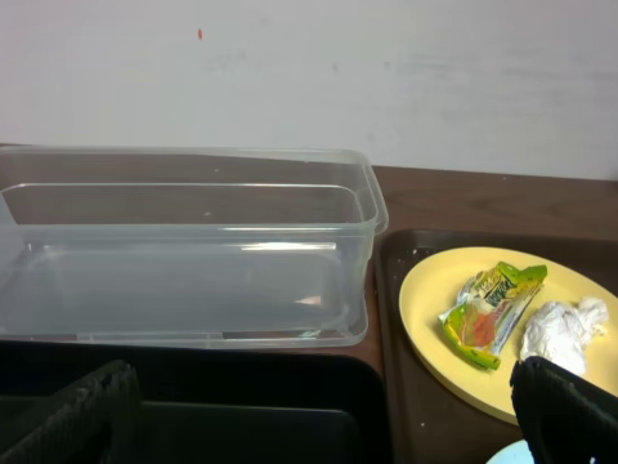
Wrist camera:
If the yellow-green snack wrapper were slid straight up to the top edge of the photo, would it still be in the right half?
yes

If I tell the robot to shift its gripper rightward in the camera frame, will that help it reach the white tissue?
yes

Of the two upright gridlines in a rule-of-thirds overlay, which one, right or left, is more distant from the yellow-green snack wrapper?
left

